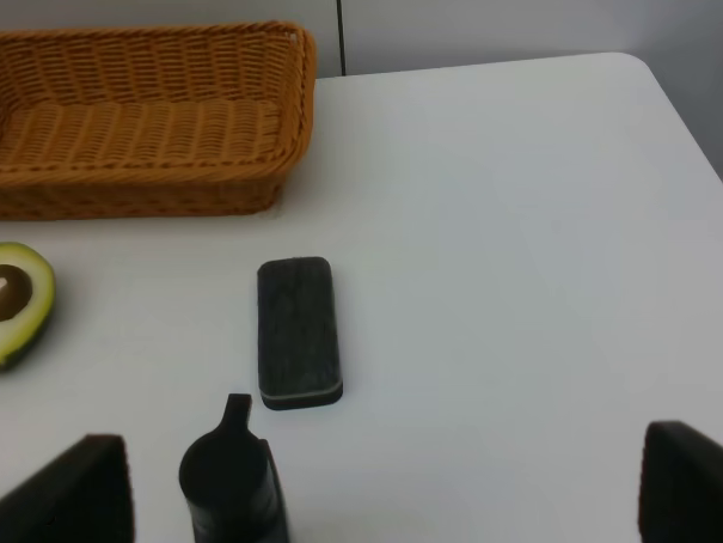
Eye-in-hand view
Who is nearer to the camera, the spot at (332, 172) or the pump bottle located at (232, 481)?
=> pump bottle located at (232, 481)
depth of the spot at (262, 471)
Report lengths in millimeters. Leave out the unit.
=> 254
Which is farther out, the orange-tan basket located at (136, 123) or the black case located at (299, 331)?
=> orange-tan basket
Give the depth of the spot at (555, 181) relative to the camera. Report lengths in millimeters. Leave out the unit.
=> 554
